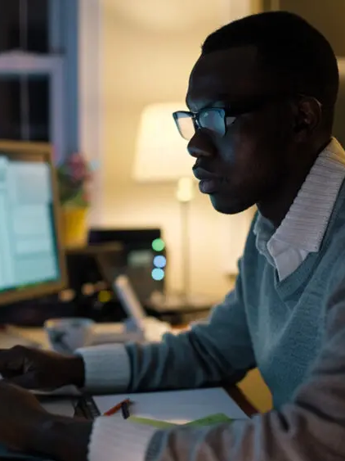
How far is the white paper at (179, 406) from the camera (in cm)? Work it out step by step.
Edges: (99, 411), (236, 403)
True size across the view ≈ 23.6 cm
Apparent size = sqrt((236 - 99)^2 + (411 - 403)^2) = 137 px
Focal length ≈ 690 px
Distance = focal length * true size / apparent size = 690 * 23.6 / 137 = 118.9 cm
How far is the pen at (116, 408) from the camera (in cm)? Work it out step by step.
Edges: (103, 413), (130, 413)
True size across the view ≈ 4.4 cm
Apparent size = 130 - 103 = 27 px
Distance = focal length * true size / apparent size = 690 * 4.4 / 27 = 112.4 cm
